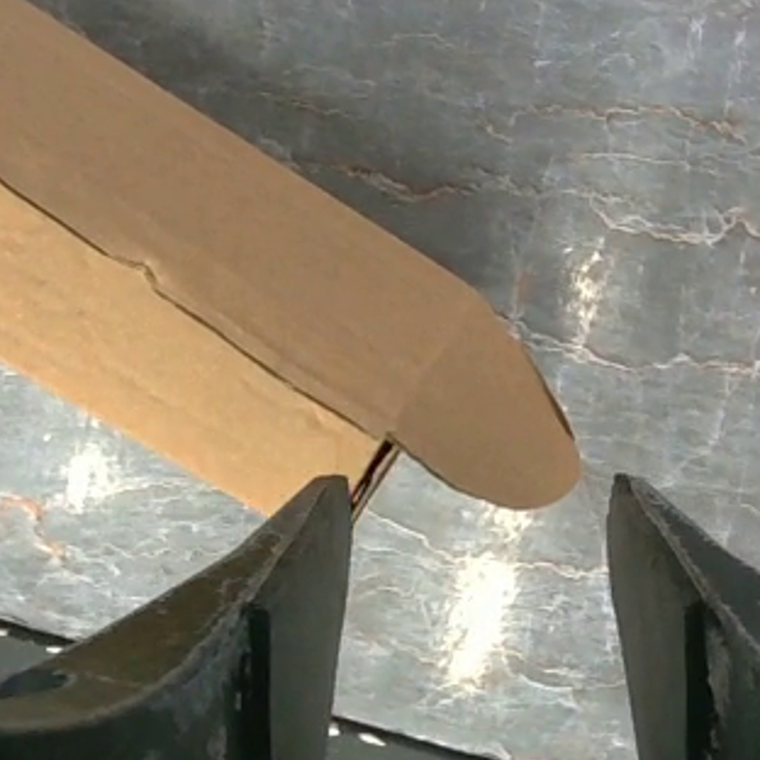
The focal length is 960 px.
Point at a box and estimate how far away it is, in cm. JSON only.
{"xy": [144, 320], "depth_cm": 17.4}
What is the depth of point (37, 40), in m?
0.175
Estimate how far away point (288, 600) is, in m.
0.103
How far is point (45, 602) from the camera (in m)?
0.297
